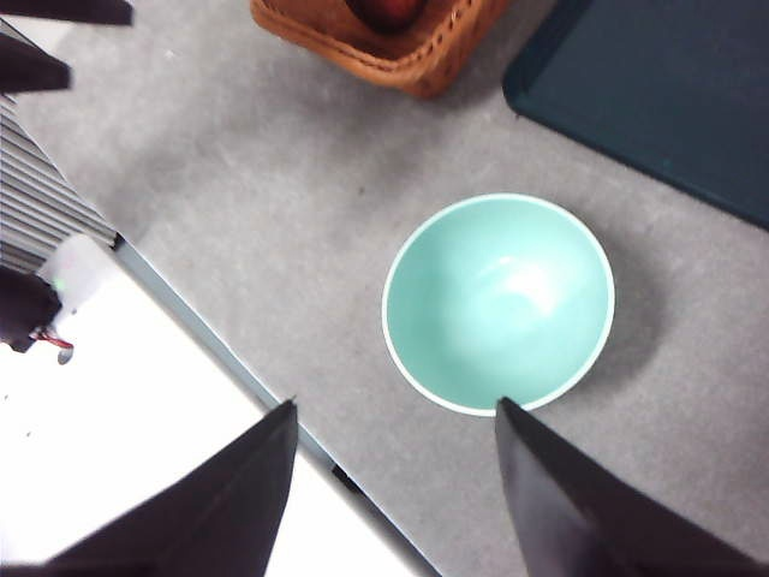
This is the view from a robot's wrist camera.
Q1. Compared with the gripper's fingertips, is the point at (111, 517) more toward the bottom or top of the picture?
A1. Bottom.

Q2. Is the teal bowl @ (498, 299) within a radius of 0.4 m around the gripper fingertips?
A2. Yes.

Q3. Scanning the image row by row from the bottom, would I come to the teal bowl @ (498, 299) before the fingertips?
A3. No.

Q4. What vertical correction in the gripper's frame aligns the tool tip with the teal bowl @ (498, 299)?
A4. 0.056 m down.

